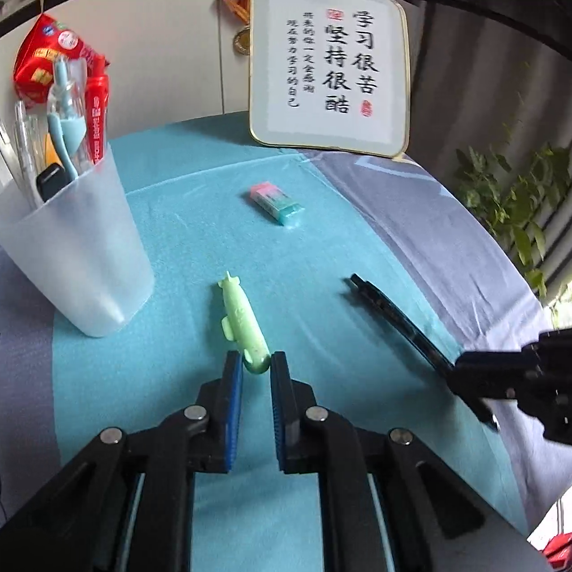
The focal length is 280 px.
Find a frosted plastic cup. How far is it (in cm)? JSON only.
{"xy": [79, 249], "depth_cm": 10.0}
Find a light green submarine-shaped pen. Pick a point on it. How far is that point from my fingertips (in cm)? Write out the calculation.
Where the fingertips would meet: pixel (259, 362), depth: about 13.1 cm
Light green submarine-shaped pen: pixel (243, 319), depth: about 14.1 cm
Ahead = object depth - fingertip depth = 14.1 - 13.1 = 1.0 cm
Right of the fingertips: about -0.8 cm
Down from the fingertips: about -2.0 cm
Total distance = sqrt(ahead^2 + right^2 + down^2) = sqrt(1.0^2 + (-0.8)^2 + (-2.0)^2) = 2.4 cm
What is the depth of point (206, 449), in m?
0.07
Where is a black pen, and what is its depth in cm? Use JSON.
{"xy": [393, 312], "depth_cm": 15.2}
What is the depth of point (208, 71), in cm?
43.1
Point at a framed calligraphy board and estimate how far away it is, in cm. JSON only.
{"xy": [330, 75], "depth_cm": 23.1}
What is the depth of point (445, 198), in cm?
24.1
